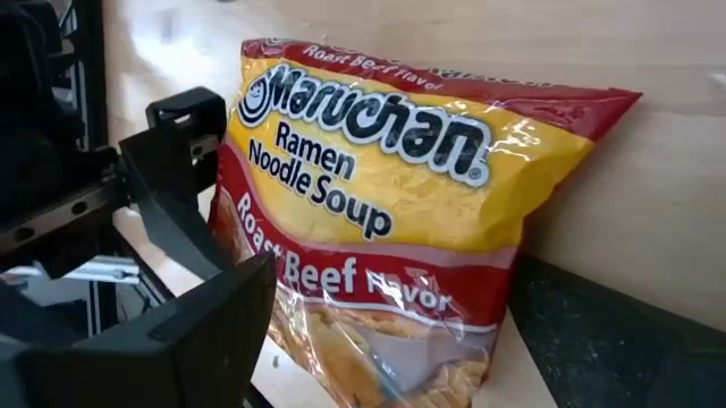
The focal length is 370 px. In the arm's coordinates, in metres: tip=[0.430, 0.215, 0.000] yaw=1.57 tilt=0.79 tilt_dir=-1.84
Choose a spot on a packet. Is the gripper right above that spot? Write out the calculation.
Packet: at (374, 215)
Going straight down, the gripper lands at: (400, 264)
Gap right in the image ≈ 0.003 m
Gap up in the image ≈ 0.017 m
Image right, in the arm's axes = (cos(yaw), sin(yaw)) = (cos(1.57), sin(1.57)) = (0.001, 1.000)
Image up, in the arm's axes = (-sin(yaw), cos(yaw)) = (-1.000, 0.001)
Move = gap right * image right + gap up * image up = 0.003 * (0.001, 1.000) + 0.017 * (-1.000, 0.001) = (-0.017, 0.003) m
Target = tip + move = (0.430, 0.215) + (-0.017, 0.003) = (0.413, 0.218) m
Distance to move = sqrt((-0.017)^2 + 0.003^2) = 0.017 m
Lined up (within 0.02 m)? 0.017 < 0.02, so yes
